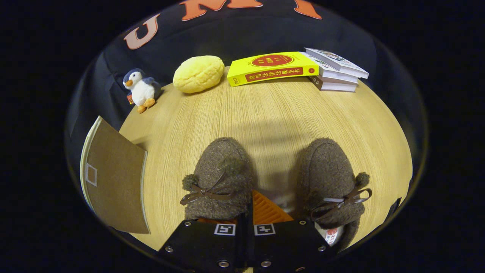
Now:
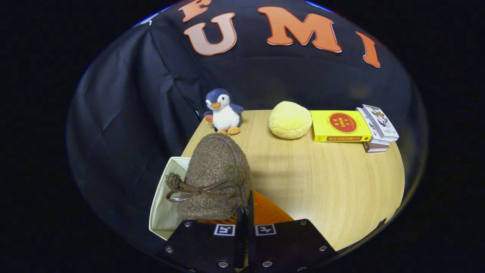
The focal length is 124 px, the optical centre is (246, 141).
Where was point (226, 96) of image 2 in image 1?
[137, 73]
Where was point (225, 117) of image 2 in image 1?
[139, 91]
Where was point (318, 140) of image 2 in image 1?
[236, 84]
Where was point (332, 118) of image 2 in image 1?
[256, 60]
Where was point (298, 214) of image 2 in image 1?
hidden
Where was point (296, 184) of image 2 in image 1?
[196, 144]
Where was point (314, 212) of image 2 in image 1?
hidden
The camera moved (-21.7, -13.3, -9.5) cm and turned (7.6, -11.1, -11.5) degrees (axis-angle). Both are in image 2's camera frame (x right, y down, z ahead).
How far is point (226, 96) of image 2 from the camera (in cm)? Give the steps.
Match in image 1: (137, 73)
Lens distortion: too large to triangulate
Estimated depth ≈ 46.8 cm
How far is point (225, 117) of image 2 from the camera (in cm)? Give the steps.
Match in image 1: (139, 91)
Lens distortion: too large to triangulate
Estimated depth ≈ 51.9 cm
